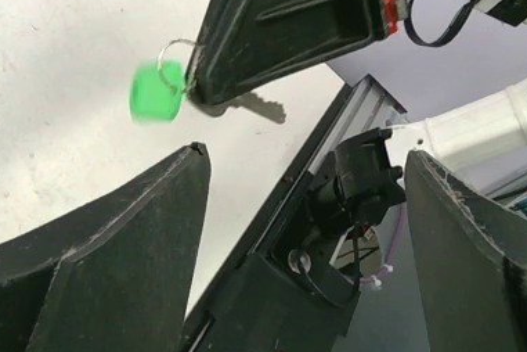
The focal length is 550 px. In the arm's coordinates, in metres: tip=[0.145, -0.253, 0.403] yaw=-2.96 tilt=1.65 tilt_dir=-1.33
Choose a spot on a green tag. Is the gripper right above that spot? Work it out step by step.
Green tag: pixel (154, 100)
Spot straight below the gripper: below the picture
Offset right in the picture ≈ -0.033 m
Offset up in the picture ≈ 0.036 m
Picture right, in the arm's axes = (cos(yaw), sin(yaw)) = (cos(-2.96), sin(-2.96)) = (-0.984, -0.181)
Picture up, in the arm's axes = (-sin(yaw), cos(yaw)) = (0.181, -0.984)
Move = offset right × picture right + offset up × picture up = -0.033 × (-0.984, -0.181) + 0.036 × (0.181, -0.984) = (0.039, -0.029) m
Goal = tip + move = (0.145, -0.253) + (0.039, -0.029) = (0.184, -0.282) m
Length of the move = √(0.039² + (-0.029)²) = 0.049 m
Lined up (within 0.02 m)? 0.049 ≥ 0.02, so no
